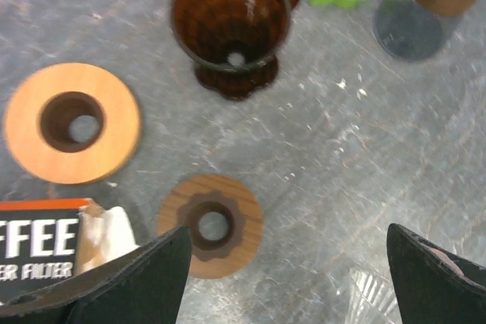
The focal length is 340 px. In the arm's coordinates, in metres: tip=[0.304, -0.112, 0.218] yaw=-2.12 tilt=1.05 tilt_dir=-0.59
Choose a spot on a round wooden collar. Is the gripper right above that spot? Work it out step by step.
Round wooden collar: at (70, 90)
Spot straight below the gripper: (275, 239)
Error right in the image ≈ -0.200 m
Error up in the image ≈ 0.143 m
Image right, in the arm's axes = (cos(yaw), sin(yaw)) = (cos(-2.12), sin(-2.12)) = (-0.522, -0.853)
Image up, in the arm's axes = (-sin(yaw), cos(yaw)) = (0.853, -0.522)
Move = error right * image right + error up * image up = -0.200 * (-0.522, -0.853) + 0.143 * (0.853, -0.522) = (0.226, 0.096) m
Target = tip + move = (0.304, -0.112) + (0.226, 0.096) = (0.530, -0.016) m
Length of the move = sqrt(0.226^2 + 0.096^2) = 0.246 m
Lined up (within 0.02 m)? 0.246 >= 0.02, so no
